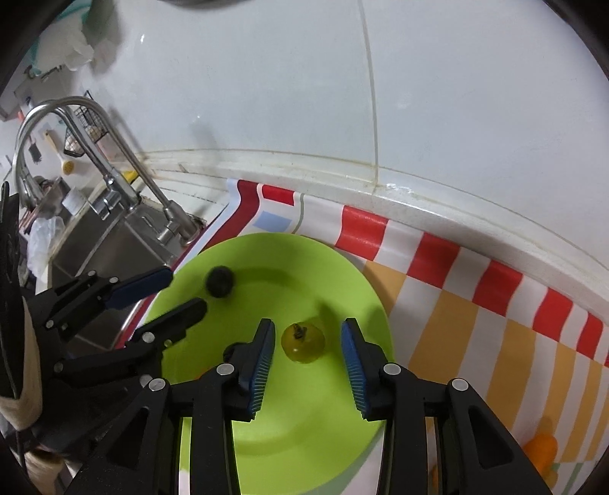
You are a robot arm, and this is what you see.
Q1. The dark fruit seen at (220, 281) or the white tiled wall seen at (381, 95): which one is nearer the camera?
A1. the white tiled wall

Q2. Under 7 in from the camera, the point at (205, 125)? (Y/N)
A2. N

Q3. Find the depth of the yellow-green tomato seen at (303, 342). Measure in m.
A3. 0.15 m

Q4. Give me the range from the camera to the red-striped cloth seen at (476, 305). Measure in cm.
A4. 15 cm

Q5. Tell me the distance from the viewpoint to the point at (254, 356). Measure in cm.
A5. 9 cm

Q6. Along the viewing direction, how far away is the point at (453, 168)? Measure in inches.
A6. 5 in

